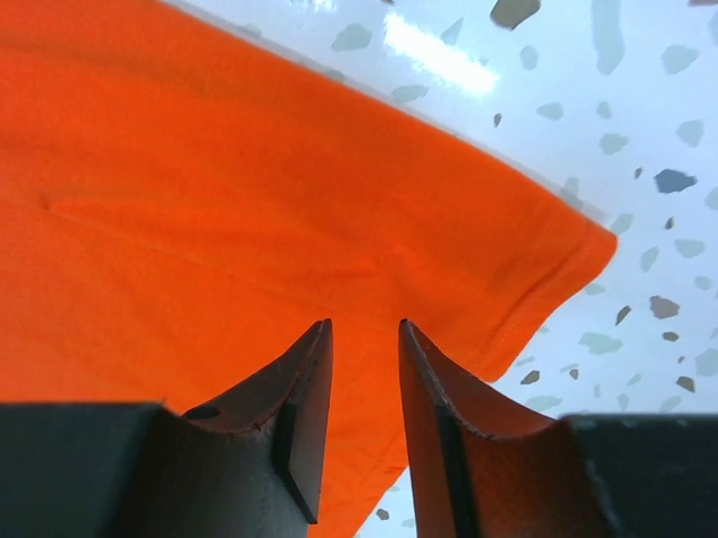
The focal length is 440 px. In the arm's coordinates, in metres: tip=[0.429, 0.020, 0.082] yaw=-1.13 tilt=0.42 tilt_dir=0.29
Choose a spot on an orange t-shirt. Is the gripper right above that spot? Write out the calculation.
Orange t-shirt: pixel (208, 198)
Going straight down, the gripper lands at: (356, 248)
Offset right in the picture ≈ -0.065 m
Offset up in the picture ≈ 0.026 m
Picture right, in the arm's axes = (cos(yaw), sin(yaw)) = (cos(-1.13), sin(-1.13)) = (0.427, -0.904)
Picture up, in the arm's axes = (-sin(yaw), cos(yaw)) = (0.904, 0.427)
Move = offset right × picture right + offset up × picture up = -0.065 × (0.427, -0.904) + 0.026 × (0.904, 0.427) = (-0.004, 0.070) m
Goal = tip + move = (0.429, 0.020) + (-0.004, 0.070) = (0.425, 0.090) m
Distance to move = √((-0.004)² + 0.070²) = 0.070 m
Lined up (within 0.02 m)? 0.070 ≥ 0.02, so no
